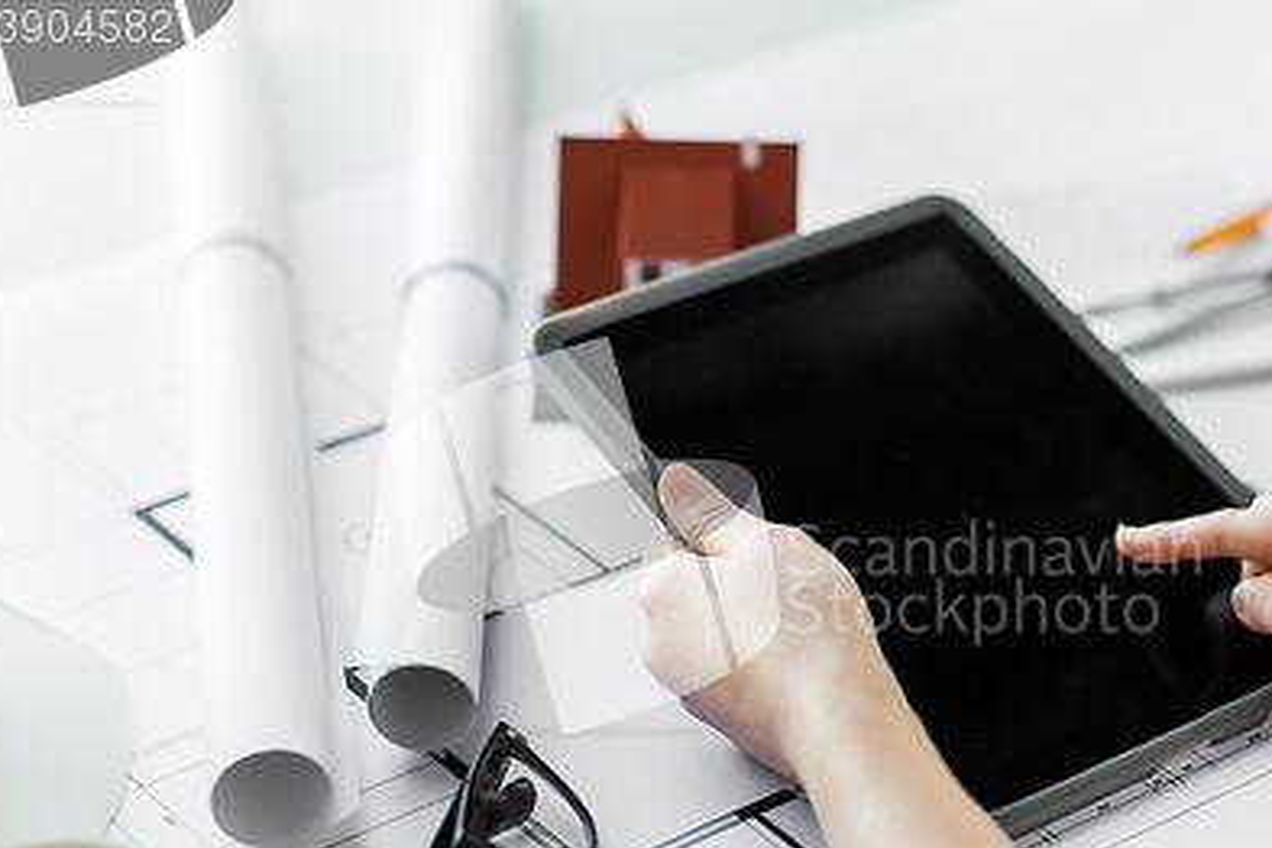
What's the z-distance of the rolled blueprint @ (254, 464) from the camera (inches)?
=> 43.1 inches.
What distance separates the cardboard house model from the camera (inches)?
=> 48.1 inches.
